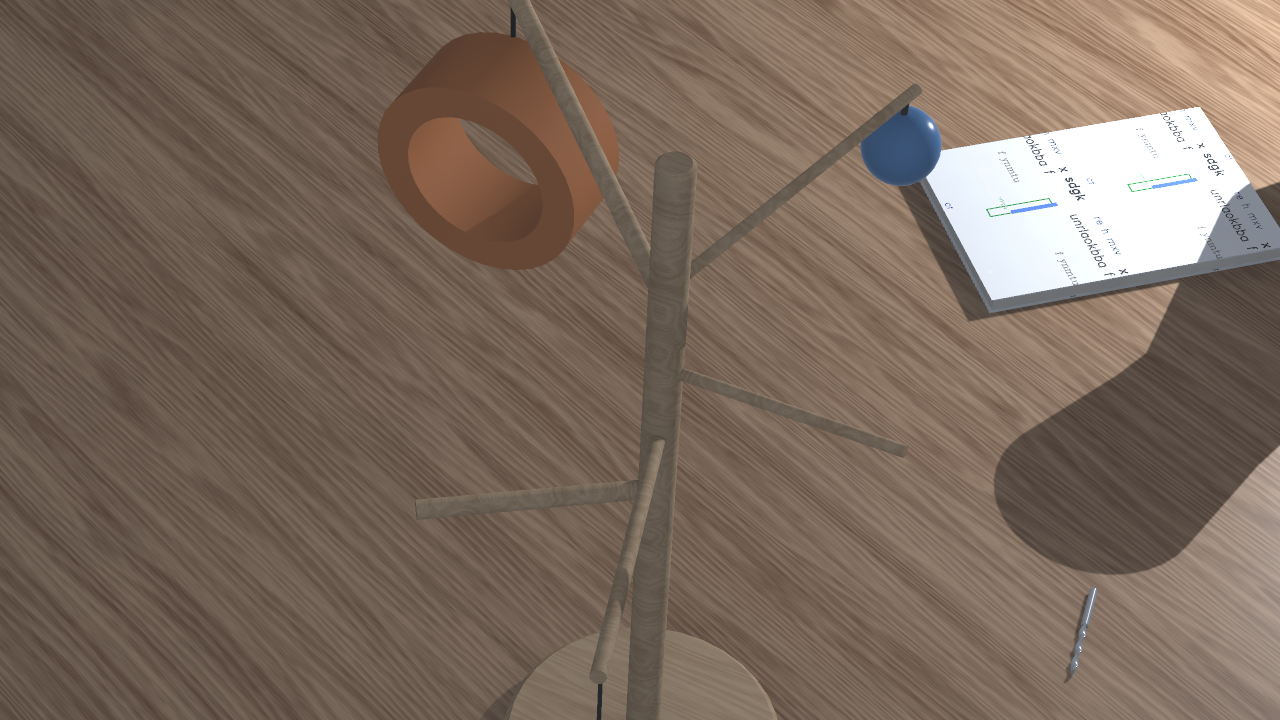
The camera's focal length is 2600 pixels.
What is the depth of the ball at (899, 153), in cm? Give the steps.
Physical span ≈ 3.8 cm
Opposite edges: (873, 175), (935, 125)
Span in the image = √((935 − 873)² + (175 − 125)²) = 80 px
Distance = focal length × physical span / span in the image = 2600 × 3.8 / 80 = 123.5 cm
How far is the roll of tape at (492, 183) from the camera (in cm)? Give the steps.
Physical span ≈ 11.6 cm
Opposite edges: (432, 58), (533, 267)
Span in the image = √((533 − 432)² + (267 − 58)²) = 232 px
Distance = focal length × physical span / span in the image = 2600 × 11.6 / 232 = 130.0 cm
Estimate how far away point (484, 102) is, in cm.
124.5
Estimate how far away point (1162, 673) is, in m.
1.499
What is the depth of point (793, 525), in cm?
156.7
